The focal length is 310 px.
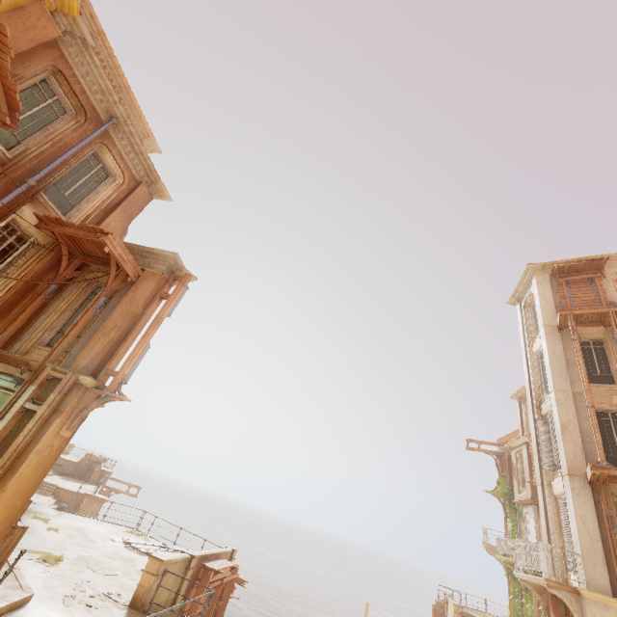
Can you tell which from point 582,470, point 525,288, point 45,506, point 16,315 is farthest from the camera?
point 525,288

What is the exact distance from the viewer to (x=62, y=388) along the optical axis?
25.7ft

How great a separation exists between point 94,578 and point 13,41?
1556 centimetres

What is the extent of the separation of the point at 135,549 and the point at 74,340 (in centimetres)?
1154

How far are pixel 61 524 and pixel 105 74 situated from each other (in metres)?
18.8

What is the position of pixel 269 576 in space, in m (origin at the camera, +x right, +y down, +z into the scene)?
(-7.94, 54.61, 62.75)

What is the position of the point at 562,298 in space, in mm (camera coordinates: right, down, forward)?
(14719, -587, 17875)

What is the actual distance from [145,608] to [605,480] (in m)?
17.0

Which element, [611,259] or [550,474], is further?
[611,259]

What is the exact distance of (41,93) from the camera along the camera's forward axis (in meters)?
9.34

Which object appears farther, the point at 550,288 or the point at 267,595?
the point at 267,595

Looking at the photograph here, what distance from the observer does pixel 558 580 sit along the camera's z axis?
13.0 m

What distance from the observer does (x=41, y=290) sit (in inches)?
380

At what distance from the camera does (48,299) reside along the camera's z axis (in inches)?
392

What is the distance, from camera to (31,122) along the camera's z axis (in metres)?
9.22

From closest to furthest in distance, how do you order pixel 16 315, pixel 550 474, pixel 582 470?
pixel 16 315 < pixel 582 470 < pixel 550 474

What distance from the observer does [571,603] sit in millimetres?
11039

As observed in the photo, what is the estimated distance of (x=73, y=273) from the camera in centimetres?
1049

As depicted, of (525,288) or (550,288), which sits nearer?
(550,288)

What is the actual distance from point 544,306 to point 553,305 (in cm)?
45

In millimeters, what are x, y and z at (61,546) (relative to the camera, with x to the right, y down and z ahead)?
(-9281, 8919, 11578)

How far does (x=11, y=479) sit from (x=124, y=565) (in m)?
7.92

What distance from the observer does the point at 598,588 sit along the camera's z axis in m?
11.0
